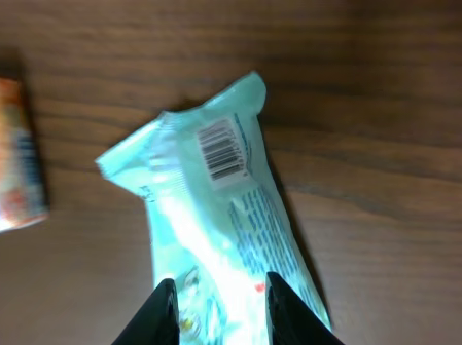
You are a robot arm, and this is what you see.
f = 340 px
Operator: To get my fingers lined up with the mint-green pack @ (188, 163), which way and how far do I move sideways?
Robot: 1 cm to the left
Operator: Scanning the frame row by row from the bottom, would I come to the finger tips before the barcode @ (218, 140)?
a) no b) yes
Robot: b
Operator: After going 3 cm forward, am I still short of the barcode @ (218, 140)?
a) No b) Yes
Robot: b
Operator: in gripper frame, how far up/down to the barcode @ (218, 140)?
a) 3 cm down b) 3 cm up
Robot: b
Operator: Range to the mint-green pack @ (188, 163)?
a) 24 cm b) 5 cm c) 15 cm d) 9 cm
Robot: c
